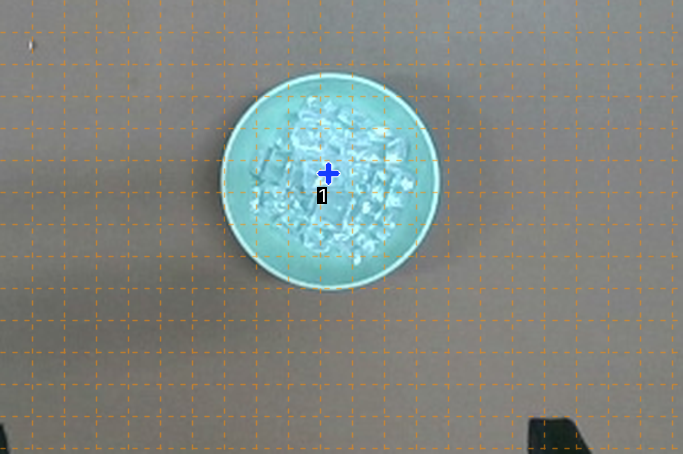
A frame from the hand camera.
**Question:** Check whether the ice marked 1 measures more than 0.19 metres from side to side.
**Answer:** No.

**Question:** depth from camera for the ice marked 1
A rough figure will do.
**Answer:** ~0.57 metres.

